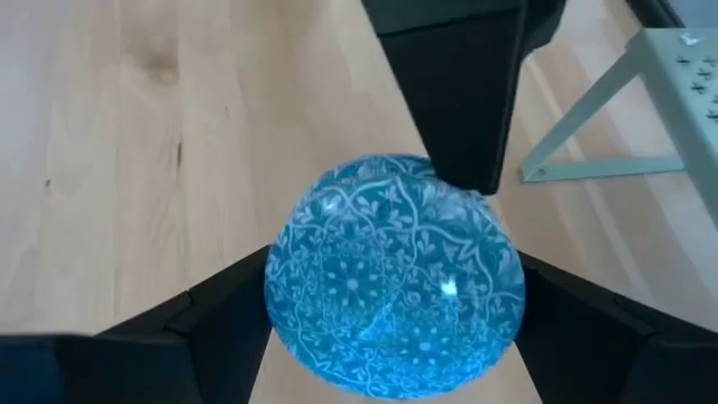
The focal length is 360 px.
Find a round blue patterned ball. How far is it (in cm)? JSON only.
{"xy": [392, 279], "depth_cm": 8.5}
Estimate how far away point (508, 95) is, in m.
0.078
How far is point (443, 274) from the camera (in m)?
0.084
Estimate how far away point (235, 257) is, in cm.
24.9
